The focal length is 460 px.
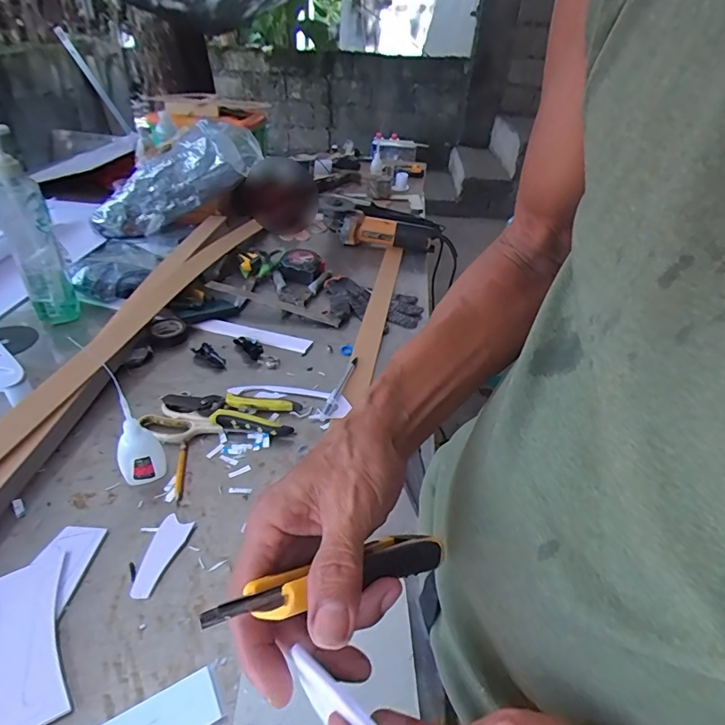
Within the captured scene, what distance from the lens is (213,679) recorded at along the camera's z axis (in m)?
0.358

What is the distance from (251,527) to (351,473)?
0.057 m

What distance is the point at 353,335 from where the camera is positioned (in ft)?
2.539

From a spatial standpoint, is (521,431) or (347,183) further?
(347,183)

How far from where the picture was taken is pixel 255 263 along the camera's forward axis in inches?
36.21

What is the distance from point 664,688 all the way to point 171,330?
28.14 inches

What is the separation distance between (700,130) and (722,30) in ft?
0.108

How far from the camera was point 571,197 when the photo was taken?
31.8 cm

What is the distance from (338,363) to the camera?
70.8 cm

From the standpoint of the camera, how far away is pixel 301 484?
9.59 inches

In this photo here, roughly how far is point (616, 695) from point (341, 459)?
0.534 ft

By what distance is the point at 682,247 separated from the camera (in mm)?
171

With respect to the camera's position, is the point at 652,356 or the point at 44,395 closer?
the point at 652,356

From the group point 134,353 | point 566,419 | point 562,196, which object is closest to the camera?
point 566,419

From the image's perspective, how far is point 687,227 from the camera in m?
0.169

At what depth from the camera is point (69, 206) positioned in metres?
1.191

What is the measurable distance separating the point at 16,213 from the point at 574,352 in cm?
87.2

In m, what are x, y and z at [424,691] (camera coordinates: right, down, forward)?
(0.049, 0.261, 0.365)

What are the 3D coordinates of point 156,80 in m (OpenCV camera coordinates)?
(-1.022, -1.395, 2.277)

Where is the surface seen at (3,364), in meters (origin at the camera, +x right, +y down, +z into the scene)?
(-0.454, 0.003, 0.582)

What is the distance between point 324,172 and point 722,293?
4.606 ft

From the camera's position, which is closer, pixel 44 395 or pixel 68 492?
pixel 68 492

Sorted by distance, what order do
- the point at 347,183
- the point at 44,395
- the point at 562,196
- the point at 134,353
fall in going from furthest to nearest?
the point at 347,183, the point at 134,353, the point at 44,395, the point at 562,196
